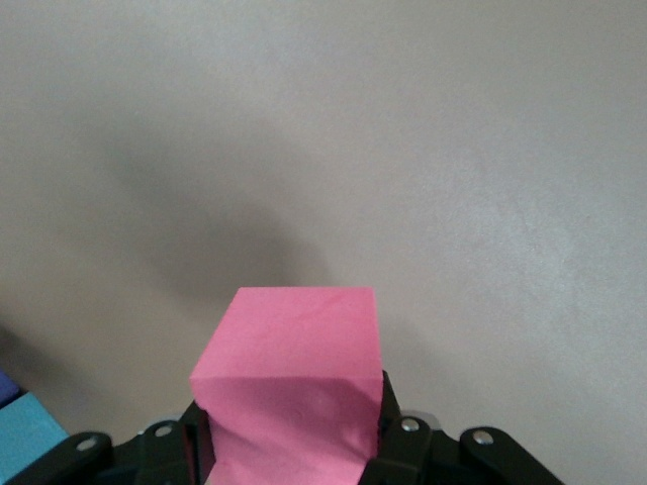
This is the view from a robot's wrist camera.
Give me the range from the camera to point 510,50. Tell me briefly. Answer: Approximately 0.237 meters.
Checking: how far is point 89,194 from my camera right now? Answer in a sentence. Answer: That's 0.272 meters.
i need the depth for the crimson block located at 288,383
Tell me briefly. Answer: Approximately 0.112 meters.
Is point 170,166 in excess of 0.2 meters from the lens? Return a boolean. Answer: True
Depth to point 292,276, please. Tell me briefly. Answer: Somewhere near 0.267 meters.
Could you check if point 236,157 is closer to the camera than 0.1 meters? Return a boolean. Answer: False
